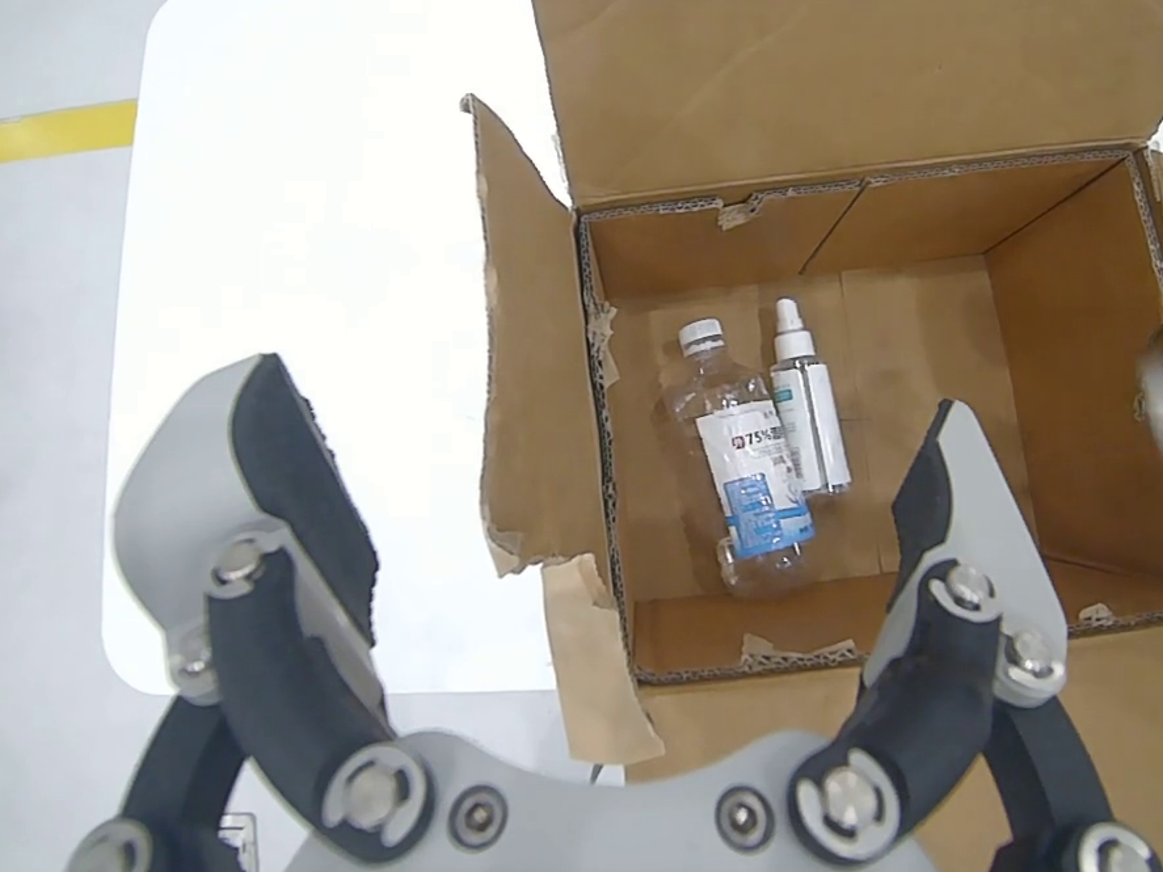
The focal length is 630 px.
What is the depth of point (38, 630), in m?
1.039
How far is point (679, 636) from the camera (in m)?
0.341
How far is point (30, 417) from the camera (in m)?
1.096
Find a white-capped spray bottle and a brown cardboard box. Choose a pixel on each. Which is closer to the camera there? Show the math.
White-capped spray bottle: pixel (801, 382), depth ~ 42.4 cm
Brown cardboard box: pixel (894, 117), depth ~ 29.4 cm
Comparison: 29.4 < 42.4
Closer: brown cardboard box
